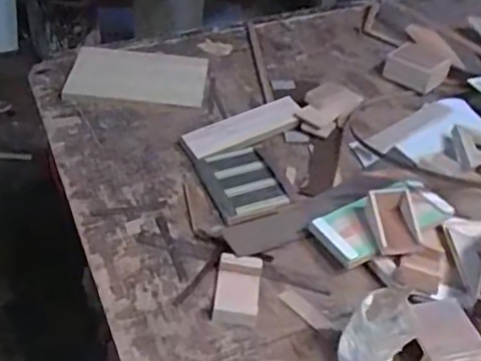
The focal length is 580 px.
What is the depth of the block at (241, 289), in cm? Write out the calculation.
Edge pixels: (241, 256), (235, 314)
Physical span: about 7.1 cm
Apparent span = sqrt((241 - 235)^2 + (314 - 256)^2) = 58 px
Depth = focal length * physical span / apparent span = 580 * 7.1 / 58 = 71.0 cm
